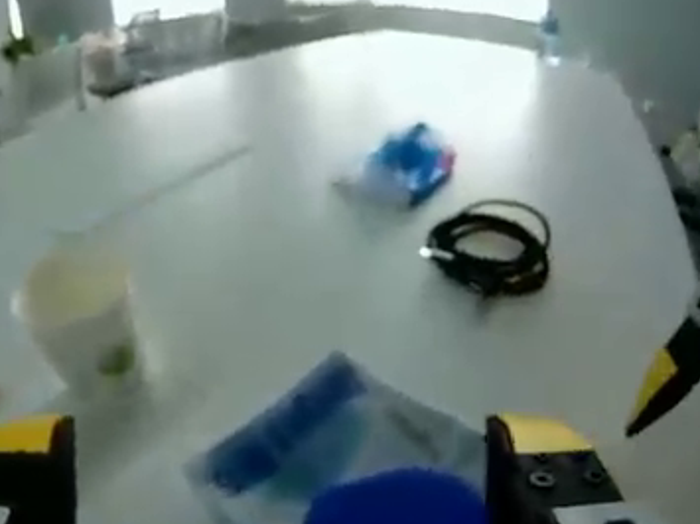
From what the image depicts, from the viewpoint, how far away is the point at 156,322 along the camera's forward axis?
0.266 meters

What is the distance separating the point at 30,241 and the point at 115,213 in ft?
0.333

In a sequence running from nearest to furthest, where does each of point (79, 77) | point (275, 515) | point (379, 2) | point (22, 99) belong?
point (275, 515), point (22, 99), point (79, 77), point (379, 2)

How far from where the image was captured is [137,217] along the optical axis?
384 millimetres

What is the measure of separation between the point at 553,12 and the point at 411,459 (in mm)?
2258

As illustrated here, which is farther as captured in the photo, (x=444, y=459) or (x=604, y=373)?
(x=604, y=373)

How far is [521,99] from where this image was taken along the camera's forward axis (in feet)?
2.583

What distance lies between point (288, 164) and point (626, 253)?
0.386m

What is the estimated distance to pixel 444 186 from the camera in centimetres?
44.3

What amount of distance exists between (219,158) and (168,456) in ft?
1.315

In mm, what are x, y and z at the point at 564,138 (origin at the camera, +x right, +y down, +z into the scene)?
(357, -191, 596)

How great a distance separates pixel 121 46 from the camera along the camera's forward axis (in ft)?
7.837

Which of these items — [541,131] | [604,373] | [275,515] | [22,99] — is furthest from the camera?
[22,99]

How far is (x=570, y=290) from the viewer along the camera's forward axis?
11.92 inches

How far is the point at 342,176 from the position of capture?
0.455 meters

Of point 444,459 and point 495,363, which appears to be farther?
point 495,363

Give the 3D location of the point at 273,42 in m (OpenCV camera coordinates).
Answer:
(-0.419, -1.310, 2.220)

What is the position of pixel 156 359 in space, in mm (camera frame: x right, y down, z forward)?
(-120, 64, 240)

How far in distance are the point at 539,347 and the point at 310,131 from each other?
1.463 feet

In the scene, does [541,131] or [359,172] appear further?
[541,131]

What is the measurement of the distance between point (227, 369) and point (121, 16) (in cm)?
428.7

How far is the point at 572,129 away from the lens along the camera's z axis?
0.650m

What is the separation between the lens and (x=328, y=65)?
101.9 cm
